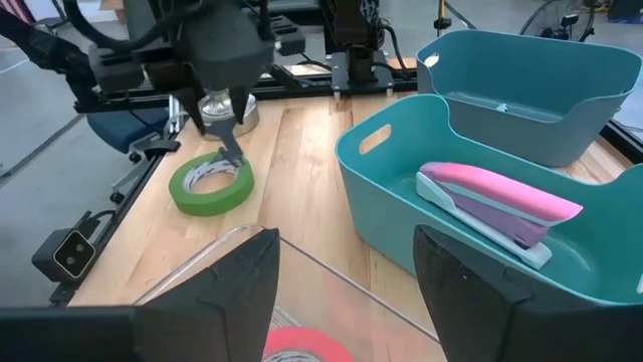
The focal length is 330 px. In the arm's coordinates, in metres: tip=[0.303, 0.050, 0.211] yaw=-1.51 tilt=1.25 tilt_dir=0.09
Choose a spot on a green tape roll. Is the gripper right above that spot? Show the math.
Green tape roll: pixel (211, 204)
Spot straight below the gripper: below the image
Gap right in the image ~ -0.173 m
Gap up in the image ~ 0.249 m
Image right, in the arm's axes = (cos(yaw), sin(yaw)) = (cos(-1.51), sin(-1.51)) = (0.061, -0.998)
Image up, in the arm's axes = (-sin(yaw), cos(yaw)) = (0.998, 0.061)
Move = gap right * image right + gap up * image up = -0.173 * (0.061, -0.998) + 0.249 * (0.998, 0.061) = (0.238, 0.188) m
Goal = tip + move = (0.303, 0.050) + (0.238, 0.188) = (0.541, 0.238) m
Length of the move = sqrt(0.238**2 + 0.188**2) = 0.303 m
Lined up (within 0.02 m)? 0.303 >= 0.02, so no
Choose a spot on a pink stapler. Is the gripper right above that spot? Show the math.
Pink stapler: pixel (509, 210)
Spot straight below the gripper: below the image
Gap right in the image ~ 0.173 m
Gap up in the image ~ 0.168 m
Image right, in the arm's axes = (cos(yaw), sin(yaw)) = (cos(-1.51), sin(-1.51)) = (0.061, -0.998)
Image up, in the arm's axes = (-sin(yaw), cos(yaw)) = (0.998, 0.061)
Move = gap right * image right + gap up * image up = 0.173 * (0.061, -0.998) + 0.168 * (0.998, 0.061) = (0.178, -0.162) m
Goal = tip + move = (0.303, 0.050) + (0.178, -0.162) = (0.481, -0.112) m
Length of the move = sqrt(0.178**2 + (-0.162)**2) = 0.241 m
Lined up (within 0.02 m)? 0.241 >= 0.02, so no
